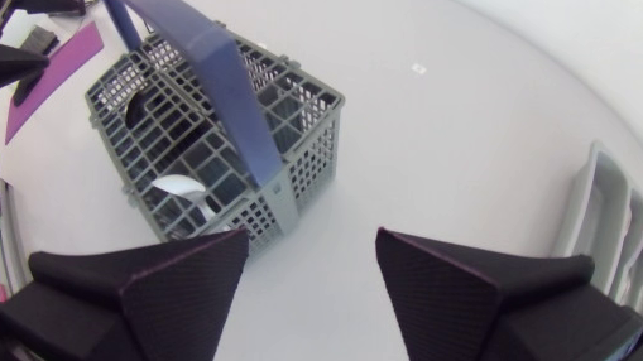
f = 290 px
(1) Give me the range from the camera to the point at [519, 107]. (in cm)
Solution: About 33.2 centimeters.
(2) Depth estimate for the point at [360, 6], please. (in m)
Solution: The camera is 0.439 meters from the point at [360, 6].
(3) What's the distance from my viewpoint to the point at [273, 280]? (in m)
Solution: 0.249 meters.
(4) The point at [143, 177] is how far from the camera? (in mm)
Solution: Approximately 165 millimeters.
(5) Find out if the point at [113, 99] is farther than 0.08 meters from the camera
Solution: Yes
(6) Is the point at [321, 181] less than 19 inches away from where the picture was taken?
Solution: Yes
